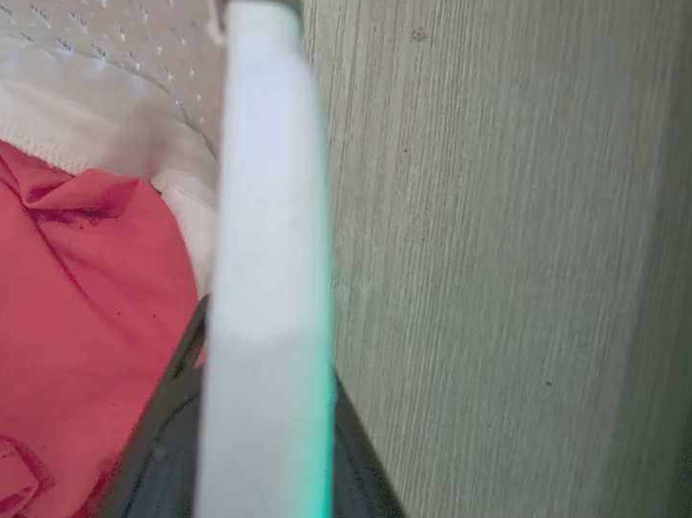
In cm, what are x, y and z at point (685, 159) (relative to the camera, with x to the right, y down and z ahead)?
(13.9, -4.2, 22.3)

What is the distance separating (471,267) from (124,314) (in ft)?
0.480

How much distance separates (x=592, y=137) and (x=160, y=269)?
0.185 m

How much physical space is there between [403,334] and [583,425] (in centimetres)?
8.5

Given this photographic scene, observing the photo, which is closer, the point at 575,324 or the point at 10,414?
the point at 10,414

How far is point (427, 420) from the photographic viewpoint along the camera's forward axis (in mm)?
225

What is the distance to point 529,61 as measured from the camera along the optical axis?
21.4 centimetres

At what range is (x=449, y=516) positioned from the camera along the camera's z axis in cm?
23.0

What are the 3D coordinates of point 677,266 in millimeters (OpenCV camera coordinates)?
(136, 2, 227)

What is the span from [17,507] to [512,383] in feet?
0.645

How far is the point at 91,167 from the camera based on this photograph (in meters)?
0.149

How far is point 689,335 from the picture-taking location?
23.0 centimetres

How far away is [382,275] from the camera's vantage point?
0.219 m

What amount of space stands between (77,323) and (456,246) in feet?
0.511

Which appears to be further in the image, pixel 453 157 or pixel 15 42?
pixel 453 157

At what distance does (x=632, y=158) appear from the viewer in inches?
8.72

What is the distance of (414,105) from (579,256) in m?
0.094

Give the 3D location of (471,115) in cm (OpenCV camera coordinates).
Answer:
(5.3, -6.2, 21.5)

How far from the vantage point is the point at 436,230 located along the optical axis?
218mm

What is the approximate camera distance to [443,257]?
0.219m

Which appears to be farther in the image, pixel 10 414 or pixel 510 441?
pixel 510 441
